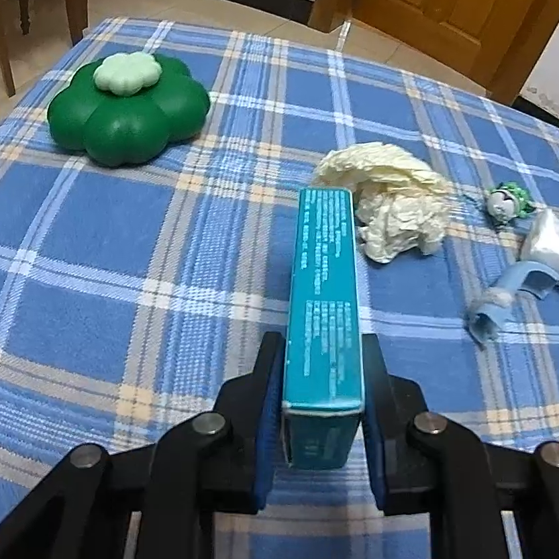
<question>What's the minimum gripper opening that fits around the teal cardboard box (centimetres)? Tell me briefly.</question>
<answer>Somewhere near 1.8 cm.</answer>
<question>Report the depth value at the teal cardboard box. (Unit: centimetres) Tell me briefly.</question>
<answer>Roughly 9.3 cm from the viewpoint.</answer>
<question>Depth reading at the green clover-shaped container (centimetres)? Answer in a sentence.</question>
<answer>I'd estimate 18.5 cm.</answer>
